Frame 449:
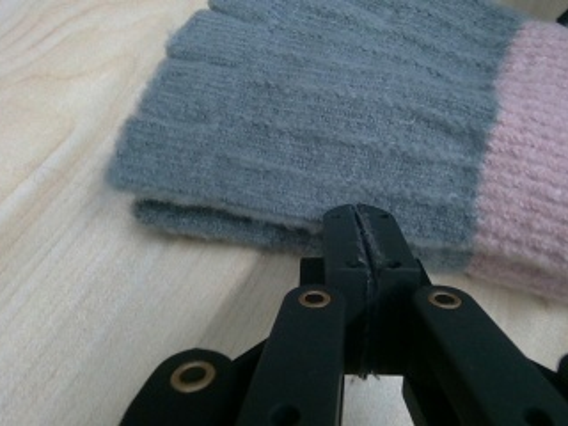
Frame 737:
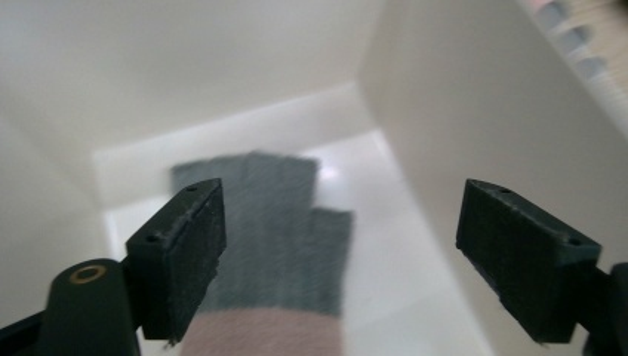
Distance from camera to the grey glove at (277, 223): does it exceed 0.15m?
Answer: yes
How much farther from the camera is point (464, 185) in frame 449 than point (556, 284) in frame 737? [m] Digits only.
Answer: 0.037
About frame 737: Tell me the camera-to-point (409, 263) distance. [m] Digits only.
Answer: 0.220
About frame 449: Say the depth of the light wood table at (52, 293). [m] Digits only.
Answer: 0.109
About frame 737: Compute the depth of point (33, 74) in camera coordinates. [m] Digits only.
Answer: 0.169
